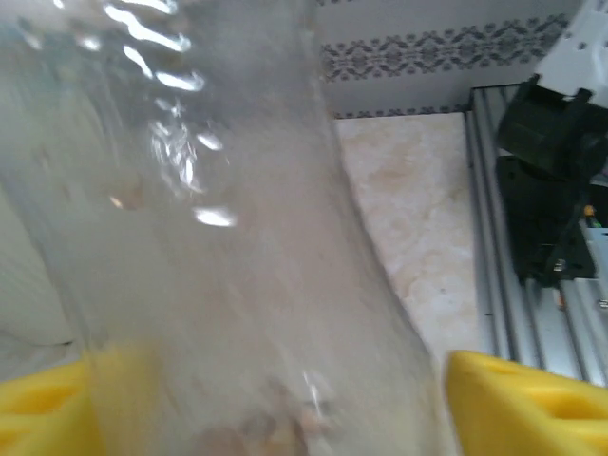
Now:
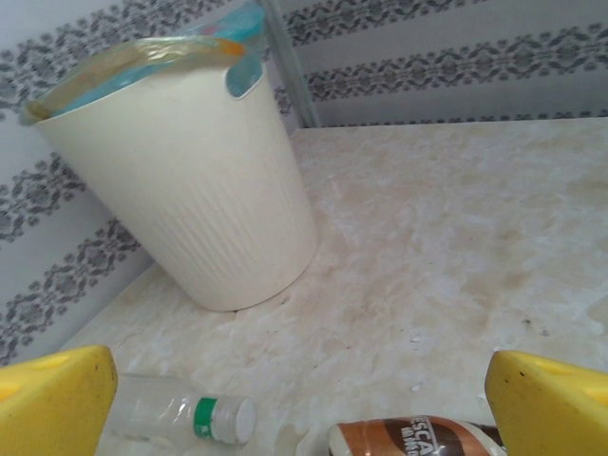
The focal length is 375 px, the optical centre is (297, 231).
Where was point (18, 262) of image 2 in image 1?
out of view
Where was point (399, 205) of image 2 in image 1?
[233, 207]
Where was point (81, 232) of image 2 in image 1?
out of view
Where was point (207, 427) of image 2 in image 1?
out of view
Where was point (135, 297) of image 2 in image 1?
out of view
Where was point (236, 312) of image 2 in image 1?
[66, 347]
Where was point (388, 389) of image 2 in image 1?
[236, 391]
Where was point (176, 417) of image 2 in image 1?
out of view
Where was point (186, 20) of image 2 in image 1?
out of view
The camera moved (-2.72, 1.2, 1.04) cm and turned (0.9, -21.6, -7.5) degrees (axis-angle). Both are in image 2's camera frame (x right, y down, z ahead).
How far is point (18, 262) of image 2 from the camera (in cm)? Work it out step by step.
In image 1: out of view, so can't triangulate
Depth by eye ≈ 53.1 cm
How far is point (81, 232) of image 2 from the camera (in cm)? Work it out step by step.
In image 1: out of view, so can't triangulate
Depth by eye ≈ 59.0 cm
